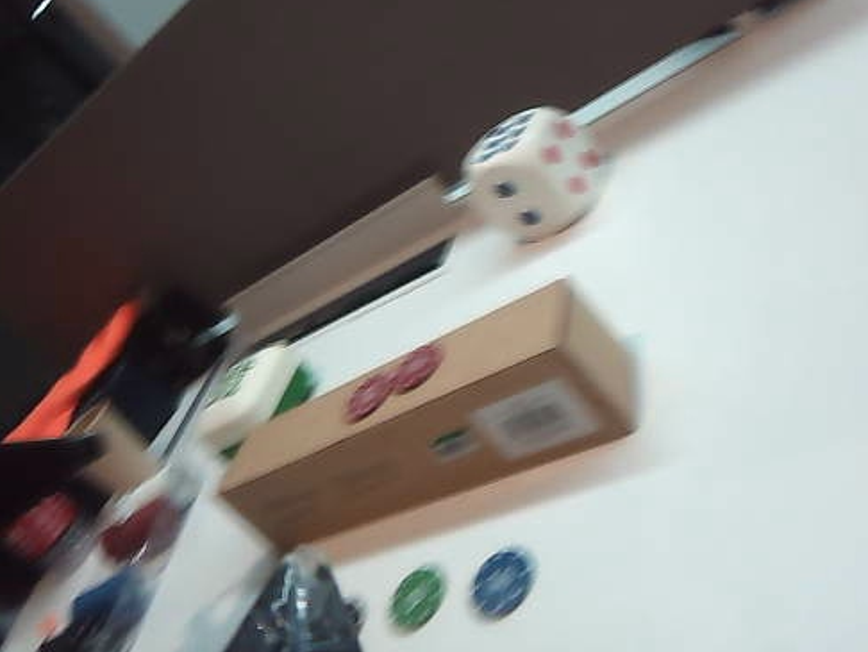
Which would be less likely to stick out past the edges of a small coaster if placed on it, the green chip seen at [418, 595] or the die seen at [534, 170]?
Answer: the green chip
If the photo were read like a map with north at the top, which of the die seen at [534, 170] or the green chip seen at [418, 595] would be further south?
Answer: the green chip
